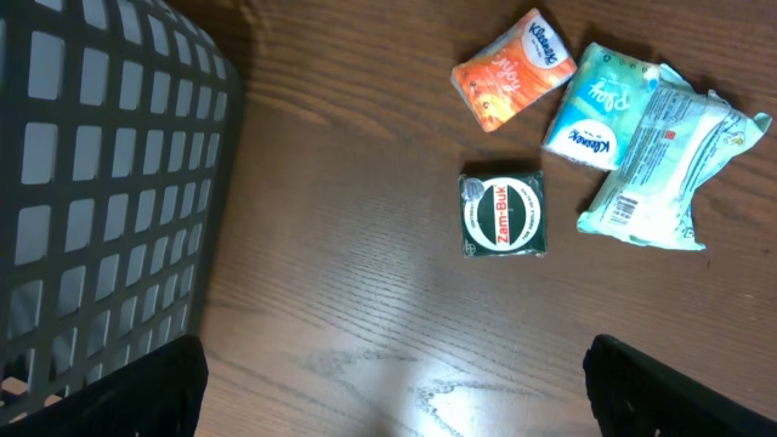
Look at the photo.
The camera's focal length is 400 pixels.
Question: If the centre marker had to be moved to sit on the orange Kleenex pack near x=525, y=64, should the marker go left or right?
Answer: Right.

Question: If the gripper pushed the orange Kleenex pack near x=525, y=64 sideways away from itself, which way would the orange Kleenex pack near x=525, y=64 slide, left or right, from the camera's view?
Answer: Right.

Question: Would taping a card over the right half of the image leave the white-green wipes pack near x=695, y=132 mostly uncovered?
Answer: No.

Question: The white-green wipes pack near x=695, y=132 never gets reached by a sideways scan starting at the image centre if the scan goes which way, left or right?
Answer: Left.

